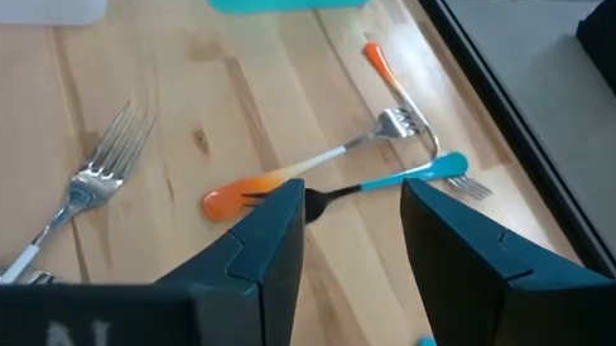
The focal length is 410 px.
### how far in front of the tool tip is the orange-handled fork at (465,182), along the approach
21.3 centimeters.

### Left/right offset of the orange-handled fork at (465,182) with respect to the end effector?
10.8 centimeters to the right.

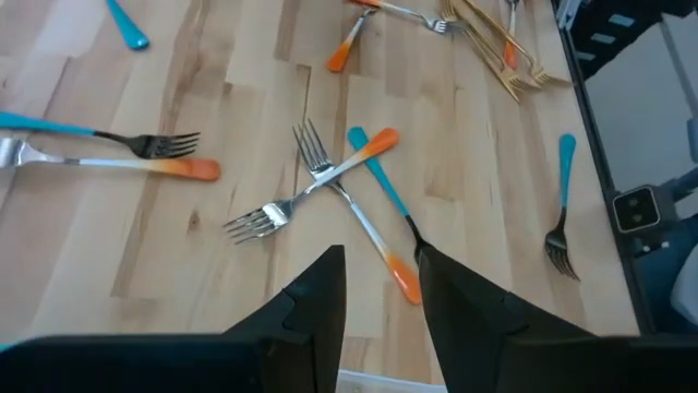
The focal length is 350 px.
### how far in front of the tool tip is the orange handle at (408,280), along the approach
18.4 centimeters.

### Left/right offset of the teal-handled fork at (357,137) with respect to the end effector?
0.6 centimeters to the left.

